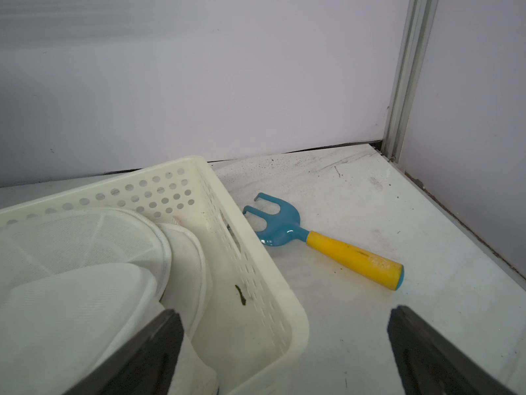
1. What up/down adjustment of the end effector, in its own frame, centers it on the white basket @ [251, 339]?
Down 0.101 m.
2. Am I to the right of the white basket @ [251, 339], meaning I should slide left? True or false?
true
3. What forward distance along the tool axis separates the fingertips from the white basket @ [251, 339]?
About 0.054 m.
